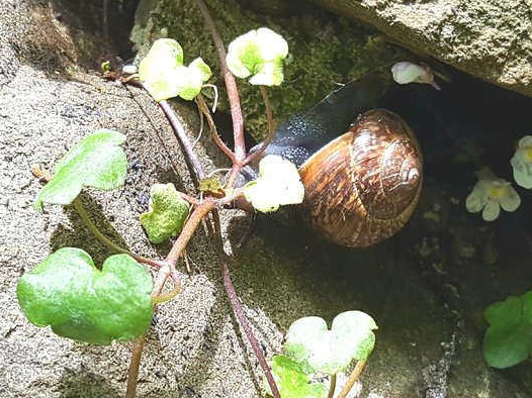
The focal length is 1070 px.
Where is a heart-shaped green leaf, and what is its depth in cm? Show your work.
Position in the image: (88, 297)
Edges: (17, 288), (152, 305)
Apparent size = √((152 - 17)² + (305 - 288)²) = 136 px
Real size ≈ 1.8 cm
Distance from the camera = focal length · real size / apparent size = 1070 · 1.8 / 136 = 14.2 cm
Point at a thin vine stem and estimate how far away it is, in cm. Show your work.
Position in the image: (108, 240)
Edges: (74, 207), (159, 268)
Apparent size = √((159 - 74)² + (268 - 207)²) = 105 px
Real size ≈ 1.5 cm
Distance from the camera = focal length · real size / apparent size = 1070 · 1.5 / 105 = 15.3 cm
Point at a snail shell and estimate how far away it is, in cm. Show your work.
Position in the image: (364, 181)
Edges: (329, 238), (401, 118)
Apparent size = √((401 - 329)² + (238 - 118)²) = 140 px
Real size ≈ 2.4 cm
Distance from the camera = focal length · real size / apparent size = 1070 · 2.4 / 140 = 18.3 cm
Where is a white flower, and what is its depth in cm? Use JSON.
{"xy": [492, 196], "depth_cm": 19.6}
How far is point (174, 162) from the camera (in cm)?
18.0
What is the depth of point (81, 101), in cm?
17.3
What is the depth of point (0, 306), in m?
0.15
